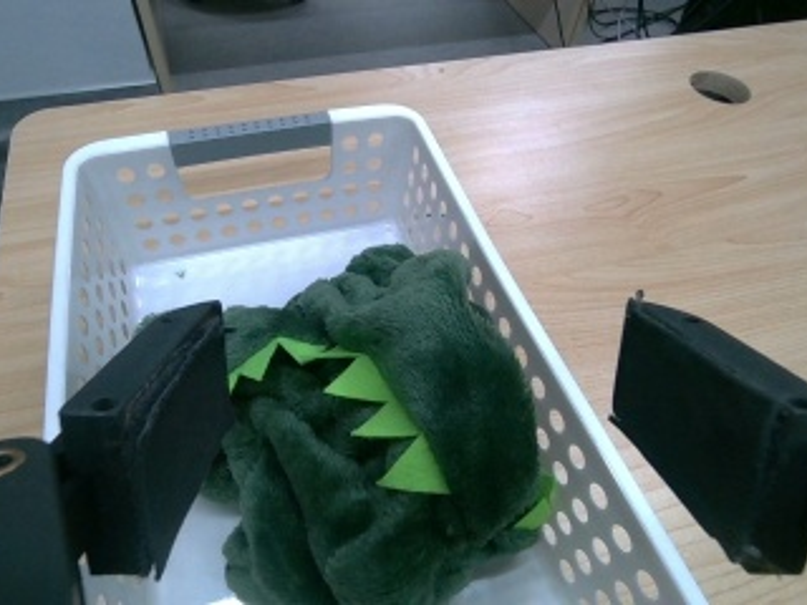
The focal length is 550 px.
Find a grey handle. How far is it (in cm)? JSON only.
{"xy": [273, 134], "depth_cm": 27.0}
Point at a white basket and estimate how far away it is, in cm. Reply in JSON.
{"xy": [162, 248], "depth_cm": 29.9}
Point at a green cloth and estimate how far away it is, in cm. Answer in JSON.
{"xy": [336, 540], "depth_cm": 15.5}
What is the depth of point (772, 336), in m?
0.30
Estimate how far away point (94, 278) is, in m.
0.23
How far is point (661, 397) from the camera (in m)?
0.09
